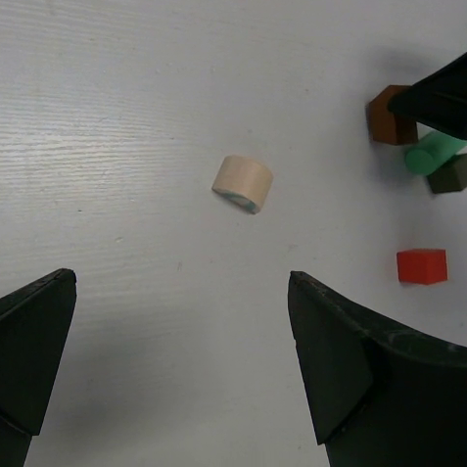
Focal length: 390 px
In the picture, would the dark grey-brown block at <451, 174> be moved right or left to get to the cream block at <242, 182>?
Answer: left
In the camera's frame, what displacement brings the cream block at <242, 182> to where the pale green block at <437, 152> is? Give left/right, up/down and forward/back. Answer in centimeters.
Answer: 19.0 cm right, 3.8 cm up, 7.0 cm forward
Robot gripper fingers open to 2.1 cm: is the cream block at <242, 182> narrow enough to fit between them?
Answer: no
